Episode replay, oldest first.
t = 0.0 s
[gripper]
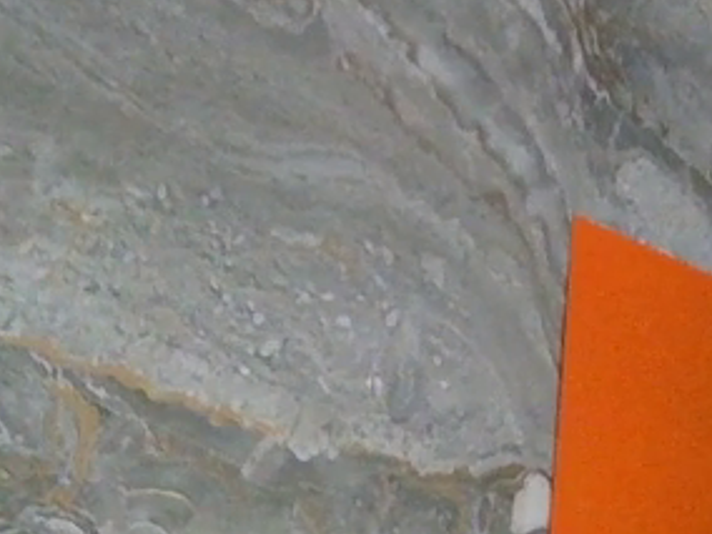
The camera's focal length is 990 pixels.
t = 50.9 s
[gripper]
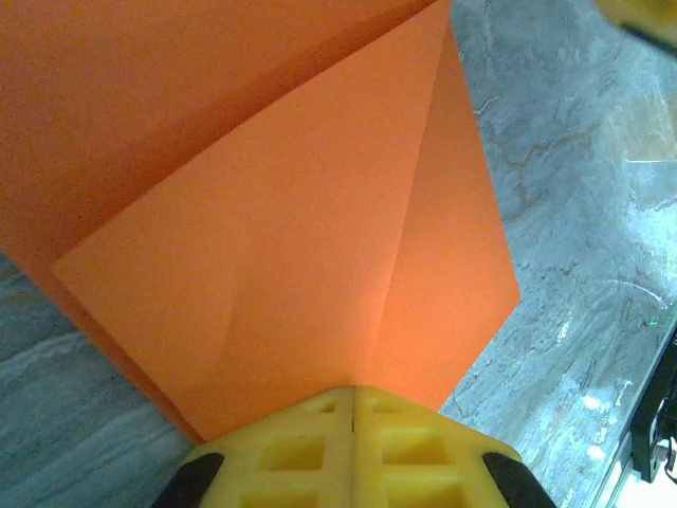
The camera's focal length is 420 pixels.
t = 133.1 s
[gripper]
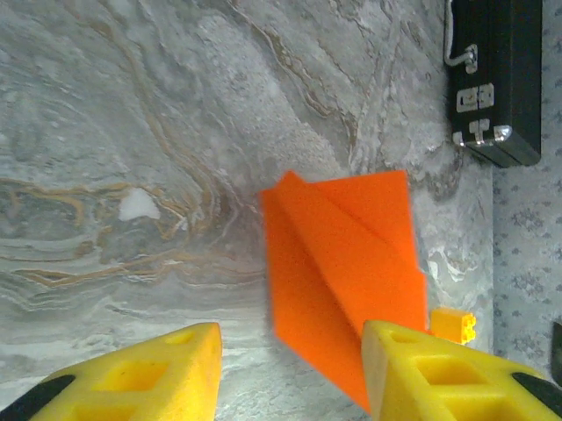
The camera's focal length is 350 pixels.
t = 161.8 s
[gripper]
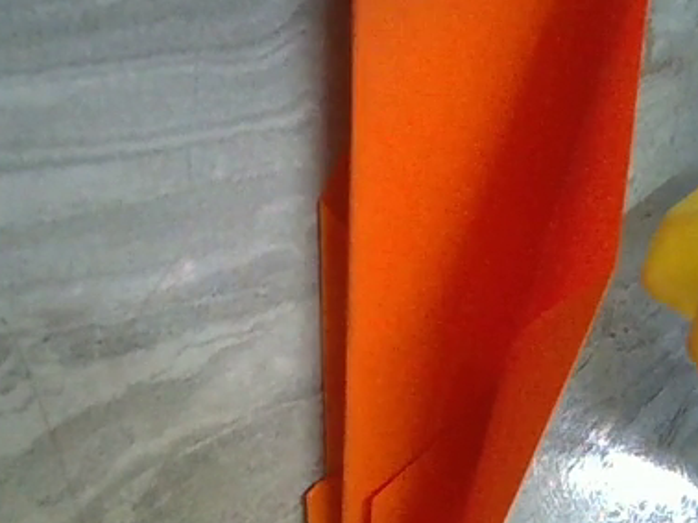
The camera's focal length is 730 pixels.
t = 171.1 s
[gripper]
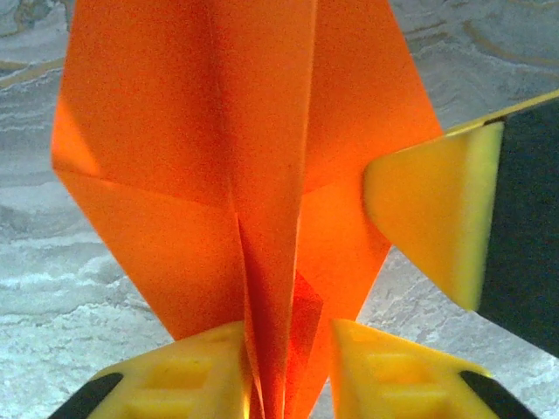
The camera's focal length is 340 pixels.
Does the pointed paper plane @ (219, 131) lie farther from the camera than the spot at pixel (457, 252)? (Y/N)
Y
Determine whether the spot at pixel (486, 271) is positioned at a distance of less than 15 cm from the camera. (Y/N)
Y
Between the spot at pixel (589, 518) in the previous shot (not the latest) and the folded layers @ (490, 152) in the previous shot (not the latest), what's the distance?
about 11.4 cm
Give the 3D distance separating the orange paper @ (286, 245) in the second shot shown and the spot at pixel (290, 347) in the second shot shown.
about 2.0 cm
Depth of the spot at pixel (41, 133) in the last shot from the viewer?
about 9.1 cm
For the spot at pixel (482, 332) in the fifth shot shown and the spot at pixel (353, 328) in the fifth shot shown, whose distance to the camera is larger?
the spot at pixel (482, 332) in the fifth shot shown
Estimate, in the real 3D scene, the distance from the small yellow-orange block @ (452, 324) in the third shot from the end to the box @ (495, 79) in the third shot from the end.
about 29.2 cm
